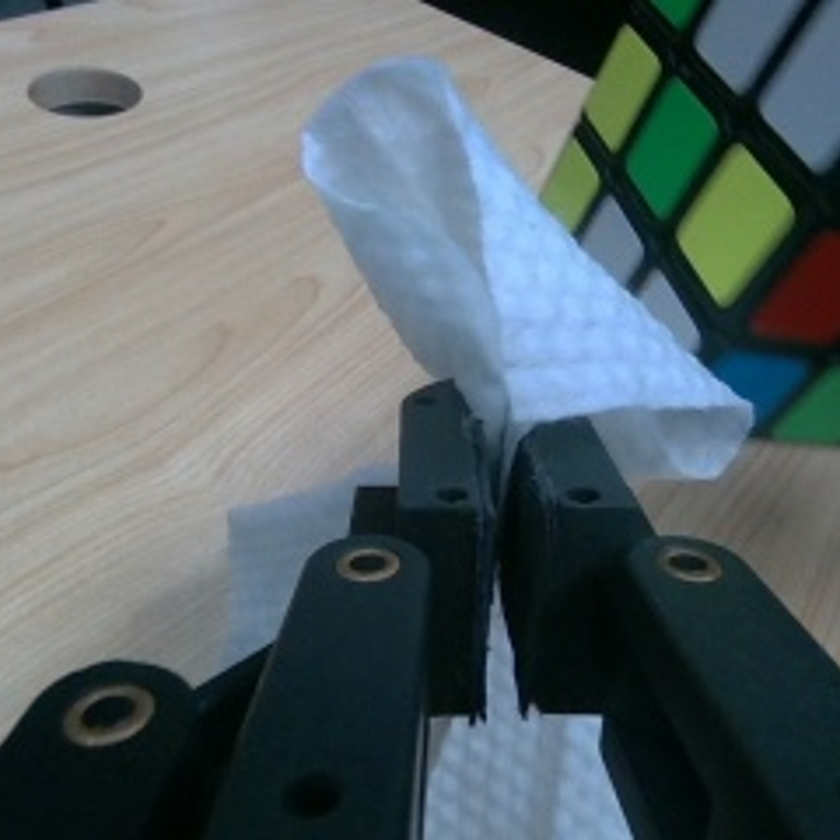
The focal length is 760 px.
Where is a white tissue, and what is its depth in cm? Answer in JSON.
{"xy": [512, 316], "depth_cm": 9.7}
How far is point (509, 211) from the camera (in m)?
0.10
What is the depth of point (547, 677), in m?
0.08
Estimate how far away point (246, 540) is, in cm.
19.9
